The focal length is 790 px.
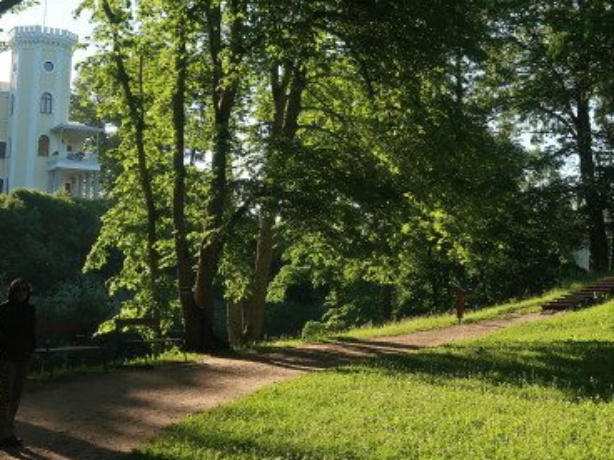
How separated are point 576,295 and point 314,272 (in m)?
9.57

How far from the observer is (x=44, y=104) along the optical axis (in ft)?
225

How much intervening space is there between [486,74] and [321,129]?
46.0 ft

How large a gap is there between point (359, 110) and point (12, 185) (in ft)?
182

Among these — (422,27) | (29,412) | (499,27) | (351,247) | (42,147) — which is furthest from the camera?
(42,147)

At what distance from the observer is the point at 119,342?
15700 mm

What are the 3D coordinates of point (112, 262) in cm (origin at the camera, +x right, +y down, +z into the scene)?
(-1197, 194, 5088)

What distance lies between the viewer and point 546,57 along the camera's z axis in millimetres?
28612

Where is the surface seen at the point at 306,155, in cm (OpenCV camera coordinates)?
(-1, -160, 1687)

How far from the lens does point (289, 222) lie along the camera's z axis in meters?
17.1

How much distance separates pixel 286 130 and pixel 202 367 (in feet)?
22.6

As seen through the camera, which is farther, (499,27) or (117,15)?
(499,27)

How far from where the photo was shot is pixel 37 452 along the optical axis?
8152 millimetres

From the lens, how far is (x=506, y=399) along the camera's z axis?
9.30 meters

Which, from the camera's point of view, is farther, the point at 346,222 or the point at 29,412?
the point at 346,222

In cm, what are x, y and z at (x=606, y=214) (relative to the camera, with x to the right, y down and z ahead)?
(1227, -62, 3117)

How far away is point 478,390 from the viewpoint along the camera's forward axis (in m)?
10.0

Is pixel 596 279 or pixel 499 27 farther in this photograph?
pixel 499 27

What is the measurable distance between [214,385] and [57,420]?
10.1ft

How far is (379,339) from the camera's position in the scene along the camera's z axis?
63.2 ft

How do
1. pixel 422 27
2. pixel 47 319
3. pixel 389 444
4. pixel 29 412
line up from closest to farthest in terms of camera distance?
1. pixel 389 444
2. pixel 29 412
3. pixel 422 27
4. pixel 47 319

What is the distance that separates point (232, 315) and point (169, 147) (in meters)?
5.17

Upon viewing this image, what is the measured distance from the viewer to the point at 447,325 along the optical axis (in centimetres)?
2146
